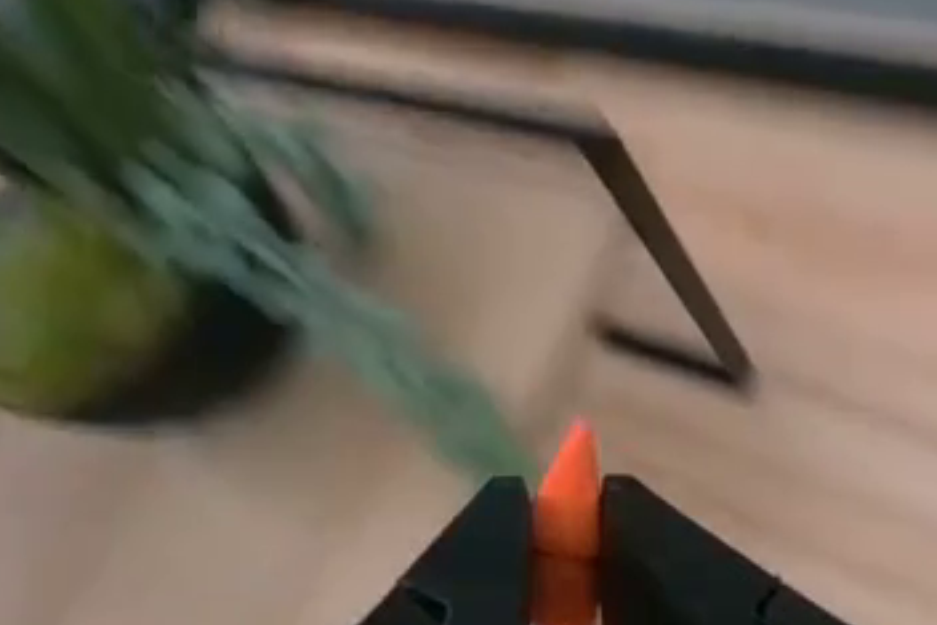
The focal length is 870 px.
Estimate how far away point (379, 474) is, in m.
0.245
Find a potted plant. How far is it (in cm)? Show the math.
Location: (73, 251)
Edge pixels: (46, 413), (315, 144)
Size in the image = sqrt((315 - 46)^2 + (413 - 144)^2) = 380 px
True size: about 9.8 cm
Depth = focal length * true size / size in the image = 870 * 9.8 / 380 = 22.4 cm
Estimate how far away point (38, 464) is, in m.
0.323
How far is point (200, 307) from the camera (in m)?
0.227
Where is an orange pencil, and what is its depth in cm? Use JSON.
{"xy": [568, 493], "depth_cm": 10.4}
